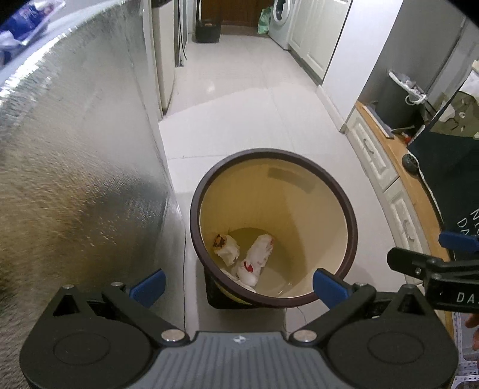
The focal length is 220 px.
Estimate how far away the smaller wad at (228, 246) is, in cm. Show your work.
Real span: about 5.4 cm
Endpoints: (218, 255), (235, 240)
Span in pixels = sqrt((235 - 218)^2 + (255 - 240)^2) = 23 px
Depth = focal length * real span / span in pixels = 220 * 5.4 / 23 = 51.7 cm
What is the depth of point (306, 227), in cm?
45.5
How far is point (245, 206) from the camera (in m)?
0.473
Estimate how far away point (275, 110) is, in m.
1.242
